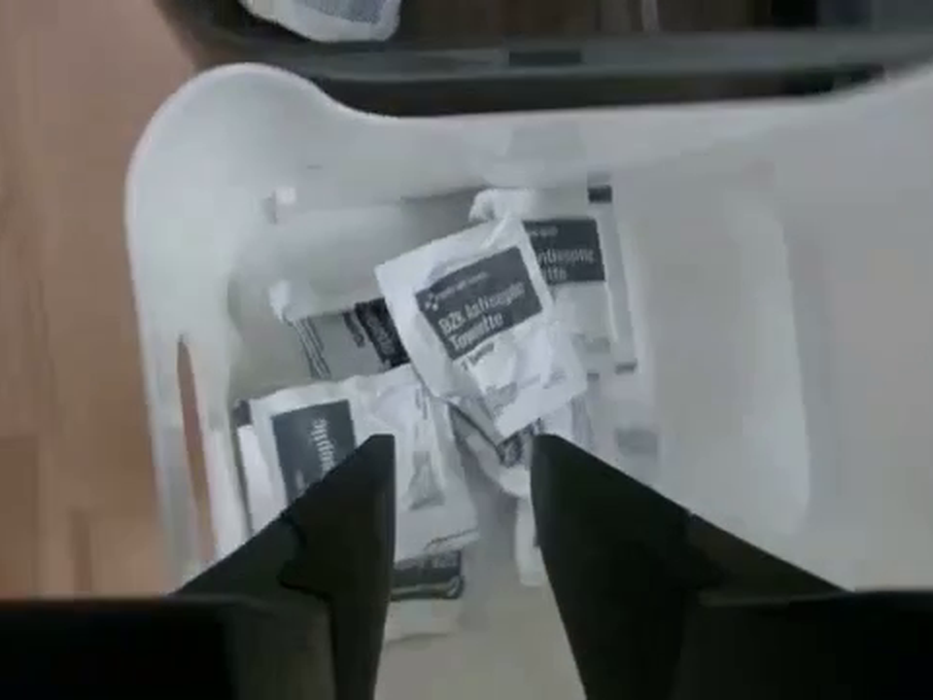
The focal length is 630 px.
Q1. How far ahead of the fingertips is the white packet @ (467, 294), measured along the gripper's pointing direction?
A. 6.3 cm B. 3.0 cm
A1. A

